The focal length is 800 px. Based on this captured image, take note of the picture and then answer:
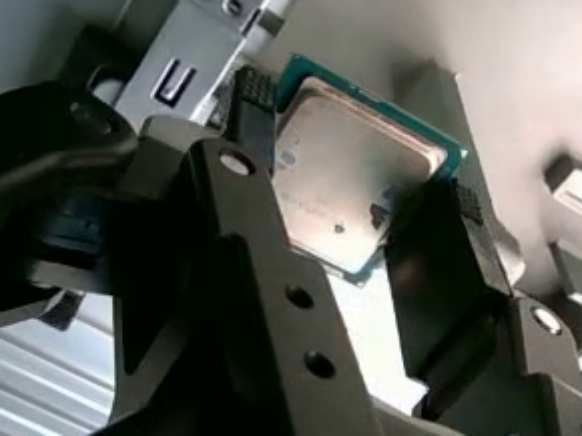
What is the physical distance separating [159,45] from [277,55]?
18.3cm

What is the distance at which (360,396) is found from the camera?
0.262ft

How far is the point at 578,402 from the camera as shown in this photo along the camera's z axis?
101 mm

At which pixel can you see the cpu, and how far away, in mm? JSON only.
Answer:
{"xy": [348, 177], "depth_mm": 149}

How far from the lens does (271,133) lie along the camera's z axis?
0.419 feet

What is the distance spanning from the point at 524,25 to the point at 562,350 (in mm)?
252

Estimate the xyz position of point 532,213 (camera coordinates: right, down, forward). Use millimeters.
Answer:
(118, -2, 388)

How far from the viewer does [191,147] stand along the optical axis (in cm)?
11.4

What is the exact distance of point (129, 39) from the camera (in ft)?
0.621

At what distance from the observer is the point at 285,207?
151mm

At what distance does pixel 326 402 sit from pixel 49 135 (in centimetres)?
5.1

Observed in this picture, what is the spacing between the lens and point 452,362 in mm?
128

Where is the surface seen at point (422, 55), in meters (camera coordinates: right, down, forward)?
(0.057, -0.071, 0.349)

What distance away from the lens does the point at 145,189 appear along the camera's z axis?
109 mm

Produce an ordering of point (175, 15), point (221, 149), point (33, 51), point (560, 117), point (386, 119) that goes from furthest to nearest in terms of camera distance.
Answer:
point (560, 117)
point (33, 51)
point (175, 15)
point (386, 119)
point (221, 149)

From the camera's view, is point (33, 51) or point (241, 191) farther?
point (33, 51)

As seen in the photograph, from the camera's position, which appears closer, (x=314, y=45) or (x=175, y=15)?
(x=175, y=15)

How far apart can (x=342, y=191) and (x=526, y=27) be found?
224mm
